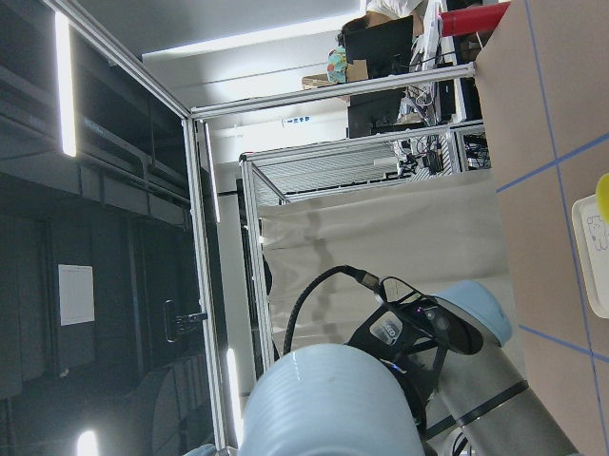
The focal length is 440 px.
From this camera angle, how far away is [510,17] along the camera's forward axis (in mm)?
1046

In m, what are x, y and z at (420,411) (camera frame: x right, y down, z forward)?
(0.101, 0.164, 0.388)

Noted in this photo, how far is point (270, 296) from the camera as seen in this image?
6.383 ft

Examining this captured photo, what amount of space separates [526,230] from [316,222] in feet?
3.156

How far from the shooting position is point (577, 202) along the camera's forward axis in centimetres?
83.8

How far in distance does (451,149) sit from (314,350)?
179.7 centimetres

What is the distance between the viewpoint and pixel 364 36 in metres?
2.024

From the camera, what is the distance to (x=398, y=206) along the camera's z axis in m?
1.887

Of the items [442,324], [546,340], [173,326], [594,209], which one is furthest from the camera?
[173,326]

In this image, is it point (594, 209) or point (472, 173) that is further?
point (472, 173)

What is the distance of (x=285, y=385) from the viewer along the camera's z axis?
0.285 metres

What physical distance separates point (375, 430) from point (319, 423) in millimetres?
32

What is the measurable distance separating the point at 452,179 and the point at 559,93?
3.340 ft

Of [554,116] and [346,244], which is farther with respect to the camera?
[346,244]

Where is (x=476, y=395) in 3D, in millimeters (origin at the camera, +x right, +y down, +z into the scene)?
(154, 153, 397)

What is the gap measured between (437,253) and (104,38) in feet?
4.775

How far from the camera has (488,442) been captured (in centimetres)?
38.4

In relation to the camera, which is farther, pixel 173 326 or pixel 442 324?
pixel 173 326

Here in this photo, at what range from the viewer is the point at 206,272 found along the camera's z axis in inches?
53.74

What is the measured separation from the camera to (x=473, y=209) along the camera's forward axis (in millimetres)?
1857

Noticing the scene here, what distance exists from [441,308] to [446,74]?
1102 millimetres

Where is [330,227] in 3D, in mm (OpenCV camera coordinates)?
(109, 4, 1918)

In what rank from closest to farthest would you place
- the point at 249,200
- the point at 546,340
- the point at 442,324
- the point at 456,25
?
1. the point at 442,324
2. the point at 546,340
3. the point at 456,25
4. the point at 249,200
